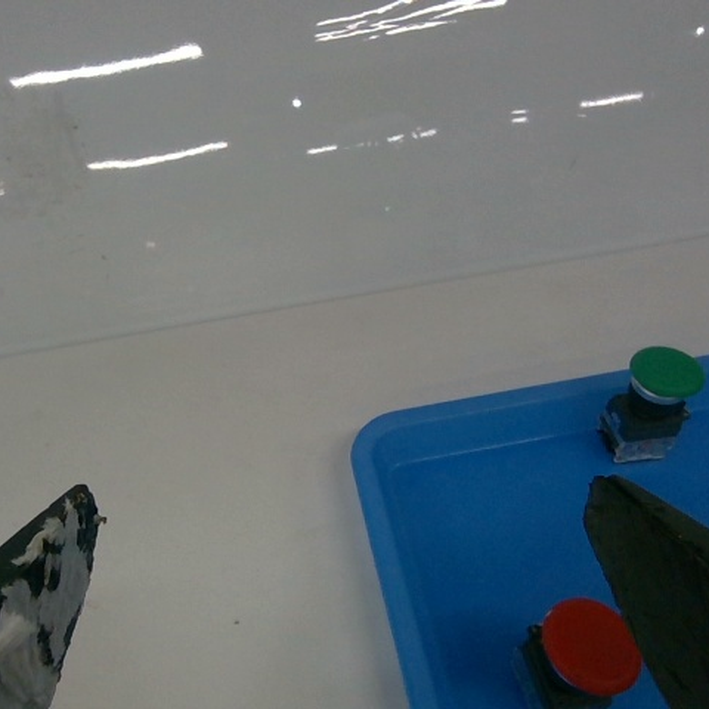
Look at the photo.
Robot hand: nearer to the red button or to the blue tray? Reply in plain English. Between the red button and the blue tray, my fingertips are closest to the red button.
